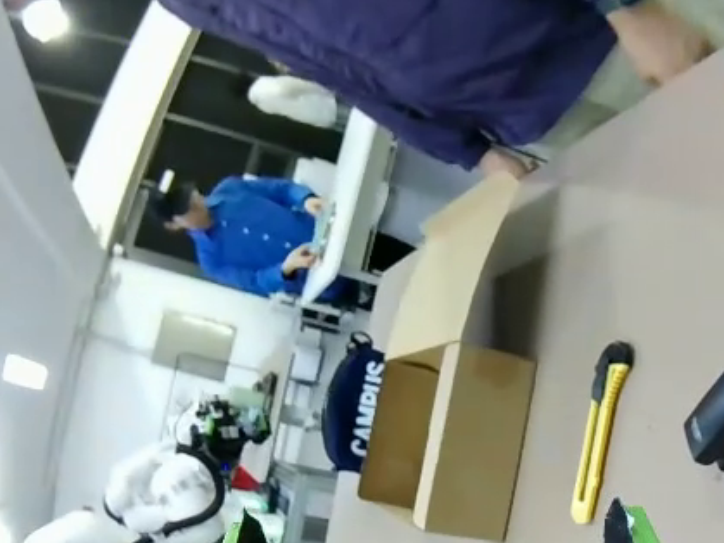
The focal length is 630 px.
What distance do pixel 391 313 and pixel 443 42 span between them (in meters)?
0.59

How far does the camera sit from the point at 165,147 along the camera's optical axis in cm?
644.7

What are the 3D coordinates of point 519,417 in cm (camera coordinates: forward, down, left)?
(57.9, 13.9, -15.0)

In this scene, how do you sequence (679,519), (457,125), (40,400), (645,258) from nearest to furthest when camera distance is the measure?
(679,519) < (645,258) < (457,125) < (40,400)

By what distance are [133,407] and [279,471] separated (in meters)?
3.62

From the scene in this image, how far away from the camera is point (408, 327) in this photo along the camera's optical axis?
745mm

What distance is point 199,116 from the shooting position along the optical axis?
6.63 meters

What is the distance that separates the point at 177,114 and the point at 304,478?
5073mm

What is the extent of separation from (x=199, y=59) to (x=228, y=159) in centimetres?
127.1

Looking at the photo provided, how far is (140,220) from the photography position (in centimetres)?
627.5

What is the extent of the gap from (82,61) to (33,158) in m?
3.08

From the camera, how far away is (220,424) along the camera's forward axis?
3.715ft

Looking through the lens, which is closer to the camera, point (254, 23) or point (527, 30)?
point (527, 30)

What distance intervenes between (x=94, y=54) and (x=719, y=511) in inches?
275.19

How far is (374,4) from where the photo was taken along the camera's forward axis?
64.3 cm

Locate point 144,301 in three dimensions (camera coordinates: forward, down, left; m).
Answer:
(6.130, 0.269, 2.212)

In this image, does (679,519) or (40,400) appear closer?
(679,519)

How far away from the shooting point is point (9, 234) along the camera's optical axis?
11.248 feet

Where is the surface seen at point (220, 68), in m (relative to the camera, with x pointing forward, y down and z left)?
(6.760, -2.299, 1.616)

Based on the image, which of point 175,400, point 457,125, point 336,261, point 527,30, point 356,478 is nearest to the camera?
point 527,30

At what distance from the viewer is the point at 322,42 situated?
0.71 metres

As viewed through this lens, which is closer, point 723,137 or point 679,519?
point 679,519

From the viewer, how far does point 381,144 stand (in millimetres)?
2091
